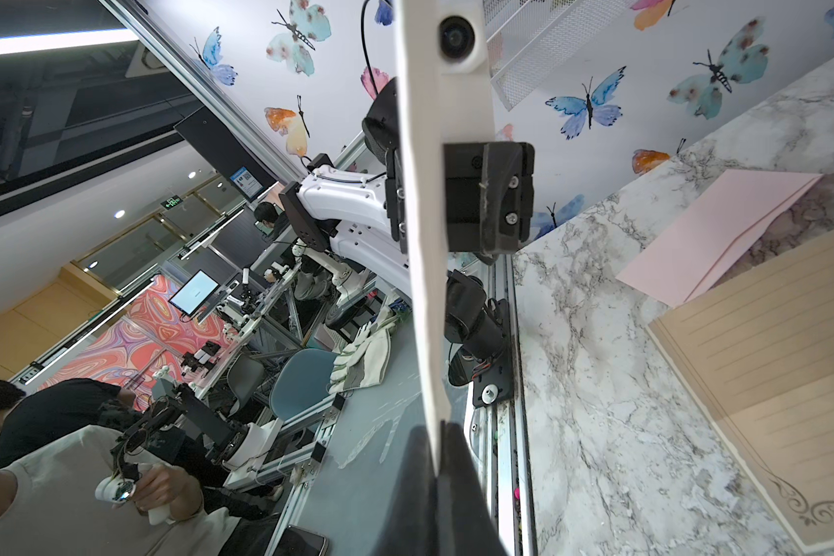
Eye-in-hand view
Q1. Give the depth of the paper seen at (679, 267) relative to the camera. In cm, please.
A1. Around 43.8 cm.

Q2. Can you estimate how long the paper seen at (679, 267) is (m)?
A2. around 0.219 m

